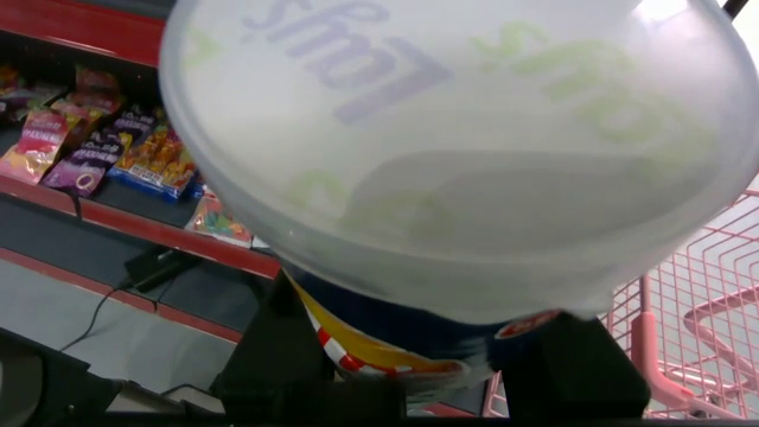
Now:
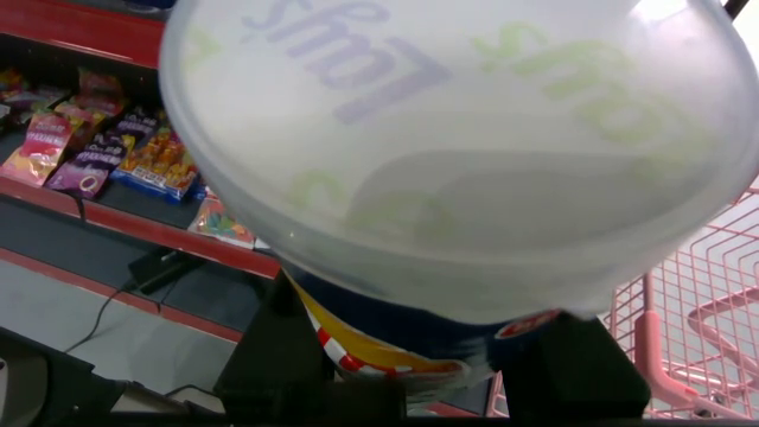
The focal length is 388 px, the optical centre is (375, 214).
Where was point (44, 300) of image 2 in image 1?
[39, 298]
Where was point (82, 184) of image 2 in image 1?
[78, 182]
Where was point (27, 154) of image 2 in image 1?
[23, 152]
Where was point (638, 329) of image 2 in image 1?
[635, 329]
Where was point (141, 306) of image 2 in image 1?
[138, 305]
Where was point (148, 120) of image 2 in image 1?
[146, 118]
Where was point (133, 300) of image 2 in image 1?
[129, 299]
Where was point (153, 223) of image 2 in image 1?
[150, 222]
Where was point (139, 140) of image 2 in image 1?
[136, 138]
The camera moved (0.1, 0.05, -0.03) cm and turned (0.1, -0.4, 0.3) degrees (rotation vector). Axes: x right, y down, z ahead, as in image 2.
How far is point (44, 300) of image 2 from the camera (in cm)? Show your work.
Match in image 1: (39, 298)
Lens distortion: small
Without the rotation = (39, 298) rotated by (-0.1, 0.4, -0.3) degrees = (44, 300)
Parallax in x = 44 - 44 = 0 px, too small to triangulate
Estimated depth ≈ 109.0 cm
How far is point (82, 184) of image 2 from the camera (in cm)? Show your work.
Match in image 1: (78, 182)
Lens distortion: small
Without the rotation = (78, 182) rotated by (-0.1, 0.4, -0.3) degrees = (82, 184)
Parallax in x = 82 - 82 = 0 px, too small to triangulate
Estimated depth ≈ 73.7 cm
